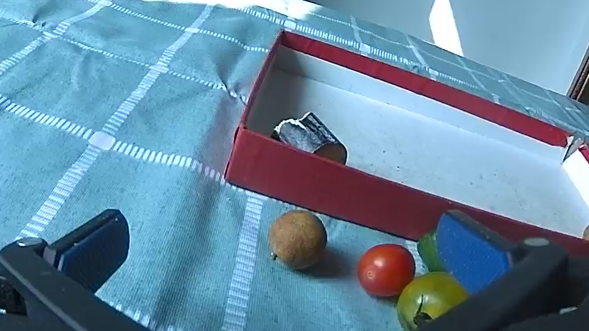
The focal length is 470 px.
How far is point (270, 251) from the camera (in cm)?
20.6
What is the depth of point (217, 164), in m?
0.25
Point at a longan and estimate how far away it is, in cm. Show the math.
Location: (298, 240)
Edge pixels: (276, 218), (319, 261)
Span in the image = √((319 − 276)² + (261 − 218)²) = 61 px
Real span ≈ 2.6 cm
Depth = focal length × real span ÷ span in the image = 470 × 2.6 ÷ 61 = 20.0 cm
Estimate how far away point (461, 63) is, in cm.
65.9
